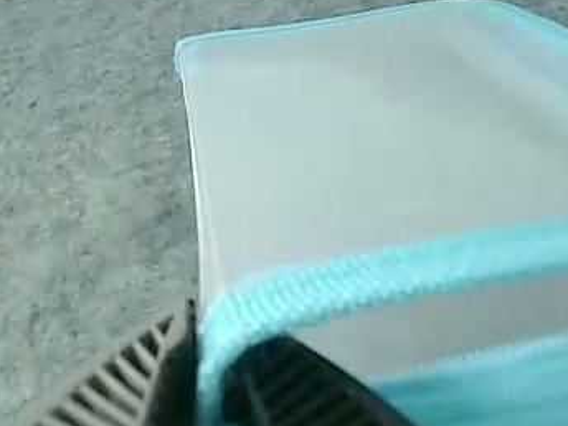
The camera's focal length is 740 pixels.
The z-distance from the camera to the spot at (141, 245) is 25.5 centimetres.
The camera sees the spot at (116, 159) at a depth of 28.1 centimetres.
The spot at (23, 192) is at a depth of 28.7 centimetres.
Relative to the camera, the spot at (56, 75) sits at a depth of 32.0 centimetres.
